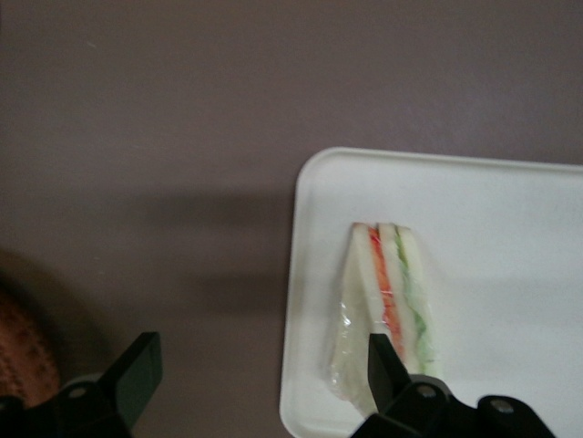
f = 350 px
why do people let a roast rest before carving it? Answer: resting helps the meat hold on to its juices when it's cut.
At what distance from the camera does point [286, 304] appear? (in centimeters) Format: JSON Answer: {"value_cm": 31.4}
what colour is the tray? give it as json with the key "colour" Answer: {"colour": "white"}
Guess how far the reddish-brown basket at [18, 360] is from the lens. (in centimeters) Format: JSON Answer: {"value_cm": 28.2}
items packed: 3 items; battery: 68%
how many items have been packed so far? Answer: 3 items have been packed so far.
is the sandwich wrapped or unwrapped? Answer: the sandwich is wrapped.
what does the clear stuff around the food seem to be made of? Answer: thin see-through plastic
